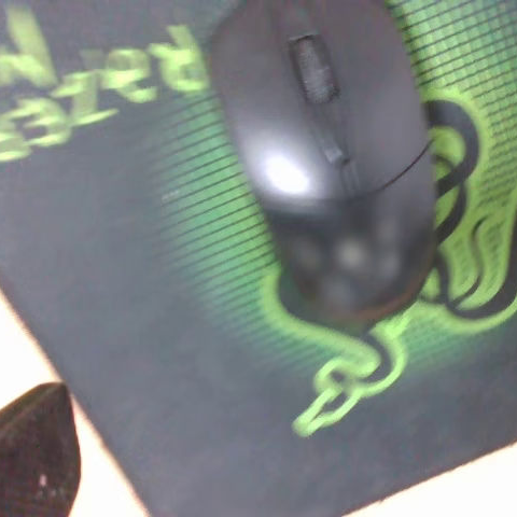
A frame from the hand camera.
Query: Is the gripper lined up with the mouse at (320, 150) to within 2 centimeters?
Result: Nope
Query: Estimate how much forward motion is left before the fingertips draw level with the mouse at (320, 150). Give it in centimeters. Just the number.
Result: 8
